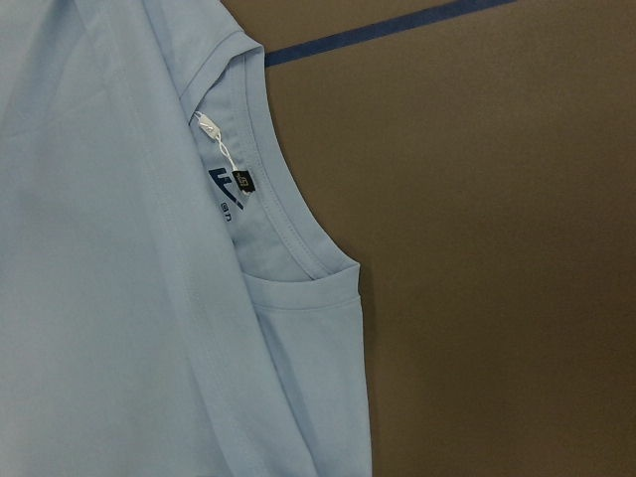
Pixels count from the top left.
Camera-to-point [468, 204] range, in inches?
10.2
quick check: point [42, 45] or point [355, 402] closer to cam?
point [355, 402]
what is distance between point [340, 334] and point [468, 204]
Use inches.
4.1
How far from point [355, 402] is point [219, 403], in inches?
3.3
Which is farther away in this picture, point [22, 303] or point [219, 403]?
point [22, 303]
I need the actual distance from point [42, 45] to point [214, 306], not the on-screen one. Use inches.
10.0
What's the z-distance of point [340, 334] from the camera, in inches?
10.6
